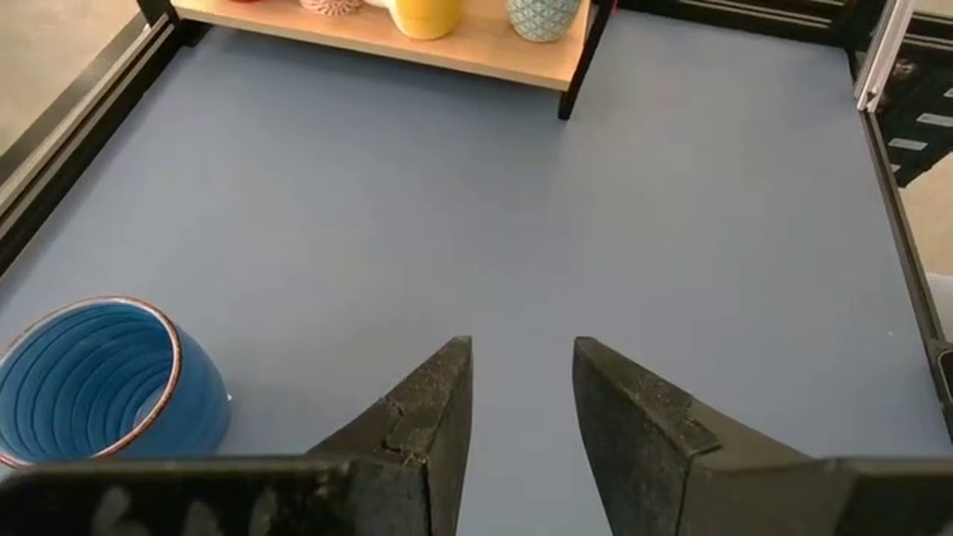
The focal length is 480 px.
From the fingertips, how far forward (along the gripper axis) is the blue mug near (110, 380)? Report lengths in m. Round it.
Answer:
0.15 metres
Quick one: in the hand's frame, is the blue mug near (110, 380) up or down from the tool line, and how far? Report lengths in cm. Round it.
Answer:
10 centimetres down
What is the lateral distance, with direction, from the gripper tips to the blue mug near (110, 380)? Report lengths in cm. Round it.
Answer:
23 centimetres to the left
